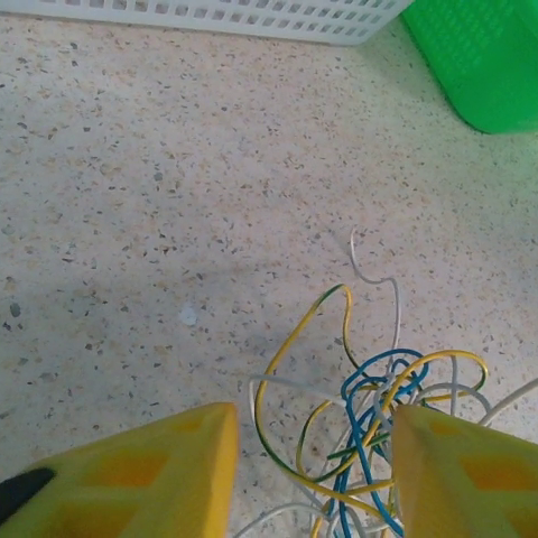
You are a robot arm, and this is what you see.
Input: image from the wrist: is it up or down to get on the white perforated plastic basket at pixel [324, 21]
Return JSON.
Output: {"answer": "up"}
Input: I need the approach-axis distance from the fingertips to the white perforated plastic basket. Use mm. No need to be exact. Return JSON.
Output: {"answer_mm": 246}
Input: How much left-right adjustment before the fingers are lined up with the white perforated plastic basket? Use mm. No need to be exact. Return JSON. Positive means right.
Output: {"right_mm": 4}
